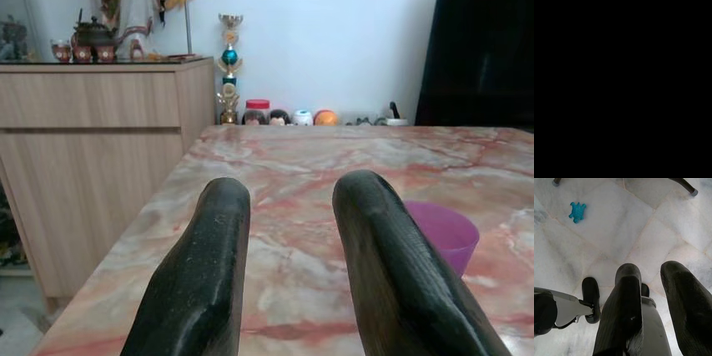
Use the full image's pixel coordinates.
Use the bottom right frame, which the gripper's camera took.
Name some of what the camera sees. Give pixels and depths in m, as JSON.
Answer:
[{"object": "floor", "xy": [626, 233], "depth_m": 0.664}]

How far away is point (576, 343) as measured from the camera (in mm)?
680

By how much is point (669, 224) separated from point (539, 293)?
546 millimetres

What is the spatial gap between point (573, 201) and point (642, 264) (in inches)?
16.74

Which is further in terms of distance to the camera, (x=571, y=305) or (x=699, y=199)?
(x=699, y=199)

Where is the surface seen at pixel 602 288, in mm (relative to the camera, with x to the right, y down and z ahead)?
(-89, 93, 672)

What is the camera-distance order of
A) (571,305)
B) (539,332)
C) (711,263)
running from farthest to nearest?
(711,263)
(571,305)
(539,332)

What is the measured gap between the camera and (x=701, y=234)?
2.061 feet

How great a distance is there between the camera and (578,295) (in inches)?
26.88

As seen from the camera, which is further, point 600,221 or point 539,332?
point 600,221

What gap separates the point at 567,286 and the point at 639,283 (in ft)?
2.179

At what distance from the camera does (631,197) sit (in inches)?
26.17

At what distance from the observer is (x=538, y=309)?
312 millimetres

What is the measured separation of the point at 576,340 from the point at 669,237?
61.1 centimetres

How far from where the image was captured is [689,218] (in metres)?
0.634

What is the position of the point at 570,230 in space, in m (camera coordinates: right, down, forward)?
(-0.237, -0.165, 0.696)

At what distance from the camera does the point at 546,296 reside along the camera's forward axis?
13.46 inches

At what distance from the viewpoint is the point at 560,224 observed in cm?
70.3
